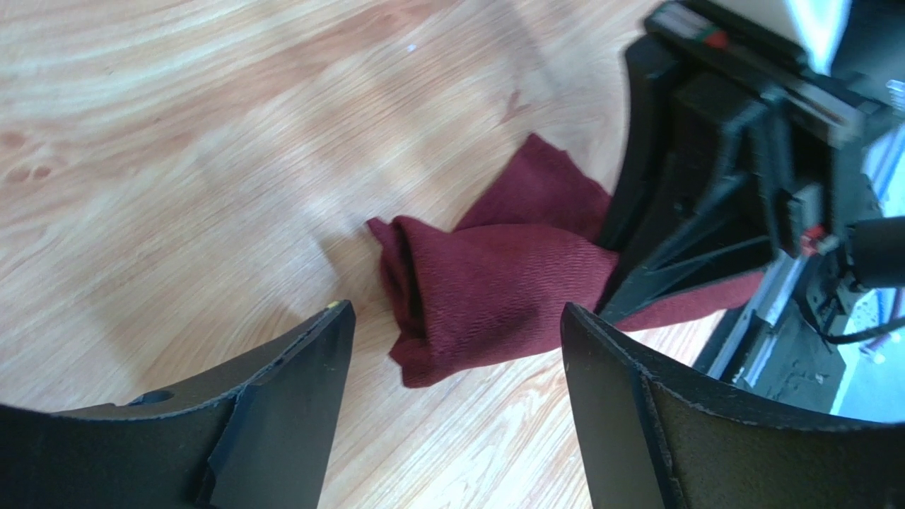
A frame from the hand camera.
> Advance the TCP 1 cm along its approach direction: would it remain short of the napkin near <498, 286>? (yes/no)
yes
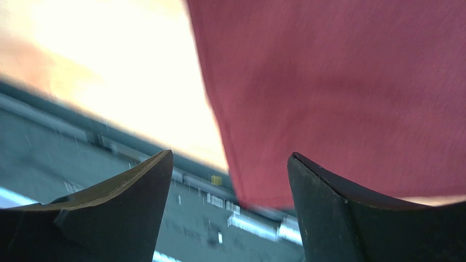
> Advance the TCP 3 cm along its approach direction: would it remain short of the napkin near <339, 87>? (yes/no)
yes
